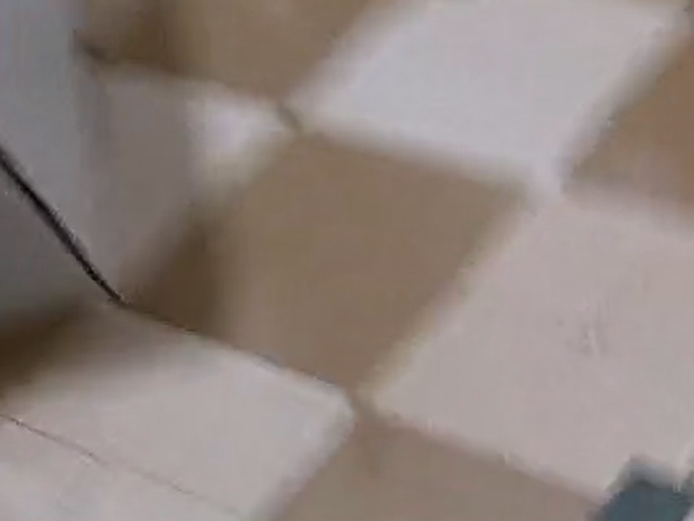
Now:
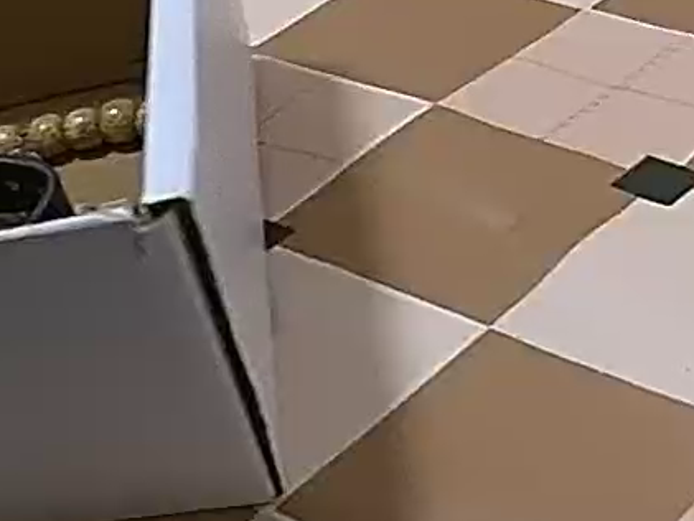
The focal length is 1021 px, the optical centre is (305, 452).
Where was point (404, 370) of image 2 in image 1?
[215, 157]
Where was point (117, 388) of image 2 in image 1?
out of view
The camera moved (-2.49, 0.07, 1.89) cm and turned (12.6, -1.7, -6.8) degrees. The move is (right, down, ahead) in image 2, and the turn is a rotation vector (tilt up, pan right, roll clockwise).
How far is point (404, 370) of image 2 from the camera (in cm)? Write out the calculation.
Same point in image 1: (215, 157)
Lens distortion: too large to triangulate
Depth by eye: about 17.7 cm
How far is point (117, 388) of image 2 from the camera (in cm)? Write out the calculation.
Same point in image 1: out of view, so can't triangulate
Depth by eye: about 13.5 cm
